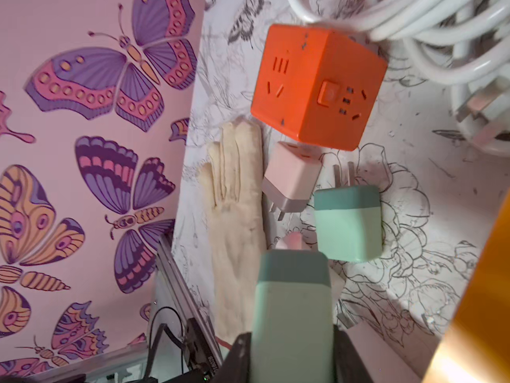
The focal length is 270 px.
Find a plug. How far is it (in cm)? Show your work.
Location: (348, 207)
Endpoints: (315, 215), (380, 210)
Size in the image = sqrt((380 - 315)**2 + (215 - 210)**2) = 65 px
True size ~ 4.5 cm
Distance = focal length * true size / size in the image = 270 * 4.5 / 65 = 18.7 cm
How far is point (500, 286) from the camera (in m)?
0.09
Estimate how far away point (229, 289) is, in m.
0.32
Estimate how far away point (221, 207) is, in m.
0.32
